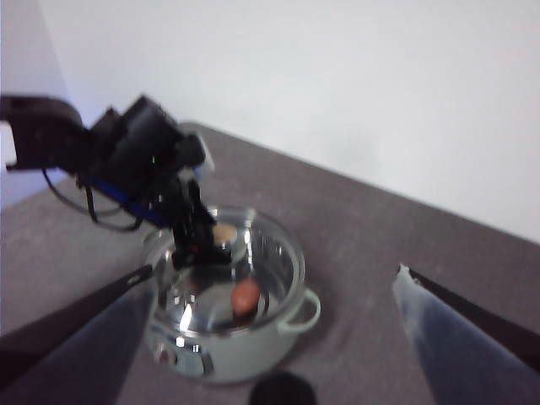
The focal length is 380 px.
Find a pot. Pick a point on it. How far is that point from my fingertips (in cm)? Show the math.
Where the fingertips would meet: at (276, 274), depth ≈ 13.4 cm
Pot: at (196, 335), depth ≈ 46.0 cm
Forward = object depth - fingertip depth = 46.0 - 13.4 = 32.6 cm
Right of the fingertips ≈ -9.7 cm
Down from the fingertips ≈ 13.6 cm
Distance = √(forward² + right² + down²) = √(32.6² + (-9.7)² + 13.6²) = 36.6 cm
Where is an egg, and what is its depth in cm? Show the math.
Pixel: (246, 293)
Opposite edges: (245, 279), (245, 315)
Span in pixels = 315 - 279 = 36 px
True span ≈ 5.4 cm
Distance = focal length × true span / span in pixels = 380 × 5.4 / 36 = 57.0 cm
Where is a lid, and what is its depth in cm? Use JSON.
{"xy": [194, 294], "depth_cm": 63.6}
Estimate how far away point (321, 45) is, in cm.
83.7
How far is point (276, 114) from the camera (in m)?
1.006
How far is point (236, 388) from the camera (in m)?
0.546
